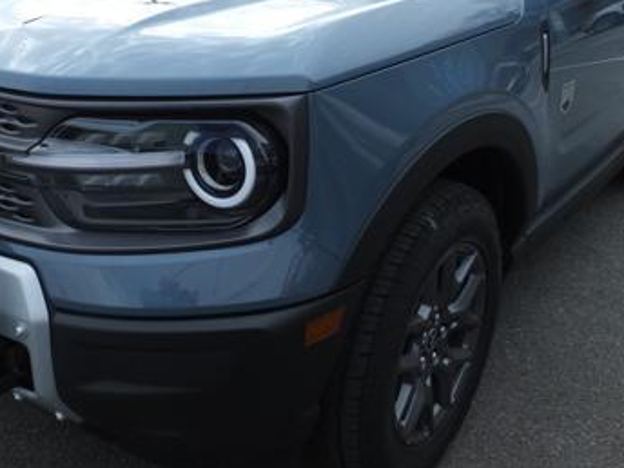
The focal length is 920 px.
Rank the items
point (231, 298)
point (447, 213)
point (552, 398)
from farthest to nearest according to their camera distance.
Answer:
point (552, 398) → point (447, 213) → point (231, 298)

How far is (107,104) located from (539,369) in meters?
1.96

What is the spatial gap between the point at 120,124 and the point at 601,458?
5.67 feet

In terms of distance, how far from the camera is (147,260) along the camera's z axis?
1.77 m

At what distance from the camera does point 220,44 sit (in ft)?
6.14

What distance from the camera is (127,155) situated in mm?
1793

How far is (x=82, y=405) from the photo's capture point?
1.84 metres

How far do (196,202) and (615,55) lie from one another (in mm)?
2129

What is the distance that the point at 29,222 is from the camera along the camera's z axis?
1862 mm

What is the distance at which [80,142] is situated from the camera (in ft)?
5.94

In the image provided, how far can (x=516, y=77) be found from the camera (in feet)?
8.25

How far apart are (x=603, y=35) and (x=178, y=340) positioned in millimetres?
2081

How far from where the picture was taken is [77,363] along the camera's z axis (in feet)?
5.88

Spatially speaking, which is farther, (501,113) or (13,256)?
(501,113)

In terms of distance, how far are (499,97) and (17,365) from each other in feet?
4.50

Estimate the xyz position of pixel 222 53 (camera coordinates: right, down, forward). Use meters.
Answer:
(-0.18, -0.37, 1.83)

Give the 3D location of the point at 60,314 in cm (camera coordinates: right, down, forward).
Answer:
(-49, 16, 177)

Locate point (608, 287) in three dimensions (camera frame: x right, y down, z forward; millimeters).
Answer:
(1189, 209, 3831)

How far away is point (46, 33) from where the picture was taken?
6.34 feet

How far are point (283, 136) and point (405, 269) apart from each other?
0.51 m

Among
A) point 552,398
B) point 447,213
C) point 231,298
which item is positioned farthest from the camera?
point 552,398

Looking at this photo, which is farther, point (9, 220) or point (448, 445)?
point (448, 445)
